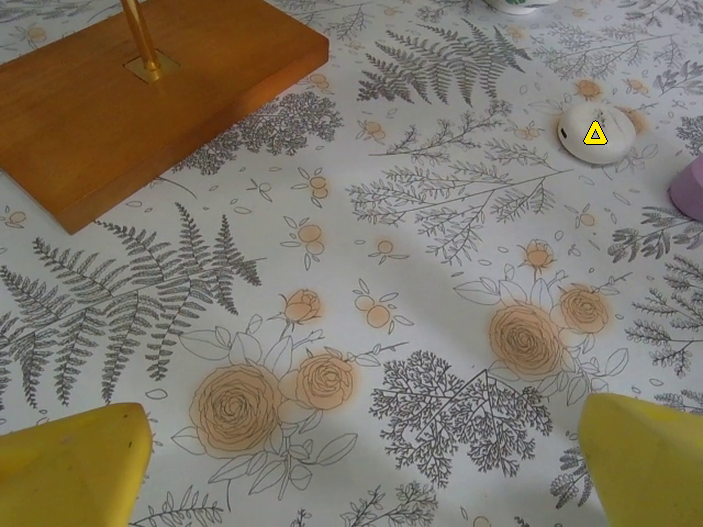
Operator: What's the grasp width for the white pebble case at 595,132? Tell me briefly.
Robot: Around 4.9 cm across.
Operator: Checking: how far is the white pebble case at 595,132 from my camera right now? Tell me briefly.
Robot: Estimated at 27.8 cm.
